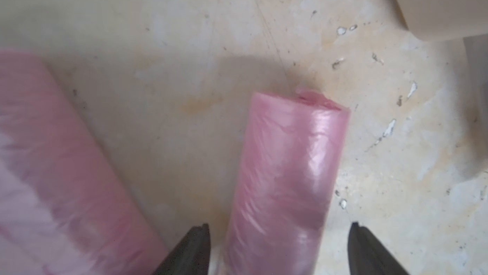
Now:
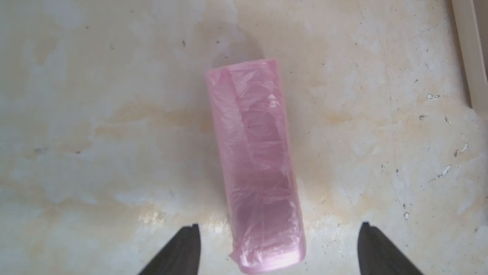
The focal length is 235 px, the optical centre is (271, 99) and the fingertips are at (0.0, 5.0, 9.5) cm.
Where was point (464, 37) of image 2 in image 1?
out of view
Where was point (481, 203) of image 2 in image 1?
[449, 156]
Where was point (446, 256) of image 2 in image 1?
[412, 236]
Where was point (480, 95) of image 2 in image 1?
[410, 7]
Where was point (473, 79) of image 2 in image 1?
out of view
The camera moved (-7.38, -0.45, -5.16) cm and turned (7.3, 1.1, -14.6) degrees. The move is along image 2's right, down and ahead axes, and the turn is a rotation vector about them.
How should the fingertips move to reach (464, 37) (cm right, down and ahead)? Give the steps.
Same point in image 1: out of view, so can't triangulate
Depth: about 15.5 cm
Right of the camera: about 12.7 cm
Down from the camera: about -3.9 cm
Offset = (right, down, depth) - fingertips = (12.7, -3.9, 15.5) - (0.0, 5.0, 9.5) = (12.7, -8.9, 6.0) cm
Between the fingers? no
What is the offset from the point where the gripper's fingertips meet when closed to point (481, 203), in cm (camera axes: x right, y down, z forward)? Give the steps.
Same point in image 1: (449, 156)
Lens distortion: small
Without the rotation = (449, 156) rotated by (-7.3, -1.1, 14.6) degrees = (427, 233)
Parallax in x = 427 - 481 = -54 px
Pixels from centre = 427 - 271 = 156 px
Depth = (focal length * move right - pixels from centre * move ahead) / parallax = (235 * (-7.38) - 156 * (-5.16)) / (-54) = (-1734.3 - (-804.96)) / (-54) = -929.34 / (-54) = 17.2 cm
Right of the camera: about 15.4 cm
Down from the camera: about 7.0 cm
Offset = (right, down, depth) - fingertips = (15.4, 7.0, 17.2) - (0.0, 5.0, 9.5) = (15.4, 2.0, 7.7) cm
Between the fingers? no
